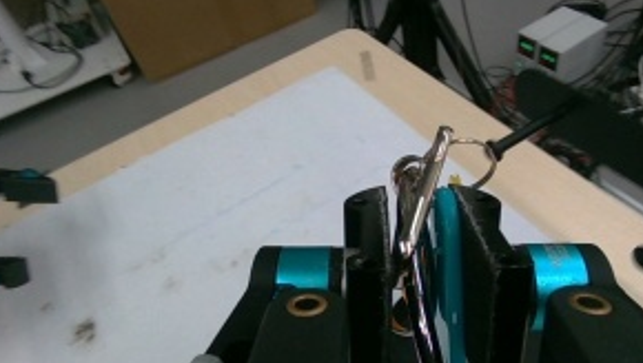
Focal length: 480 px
the spot at pixel (76, 326) distance to camera: 0.40m
more distant of the spot at pixel (446, 76) / the spot at pixel (92, 85): the spot at pixel (92, 85)
the spot at pixel (43, 147) depth value: 1.77m
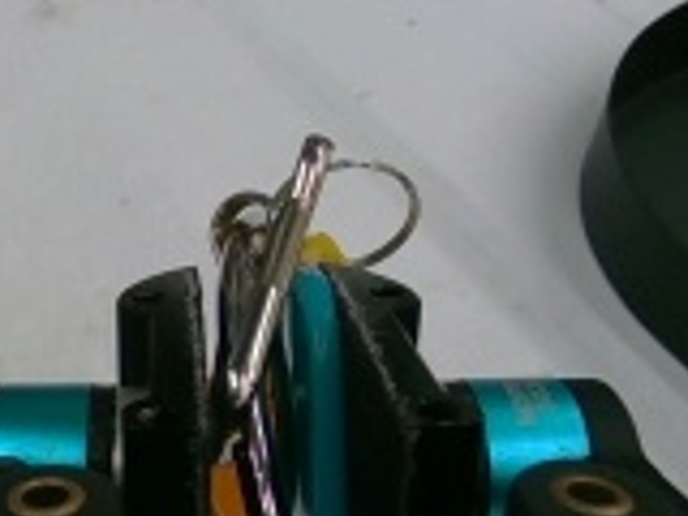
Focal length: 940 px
the spot at pixel (556, 27) distance to camera: 0.34m
more distant of the spot at pixel (410, 139) / the spot at pixel (612, 445): the spot at pixel (410, 139)
the spot at pixel (79, 303) depth value: 0.24m
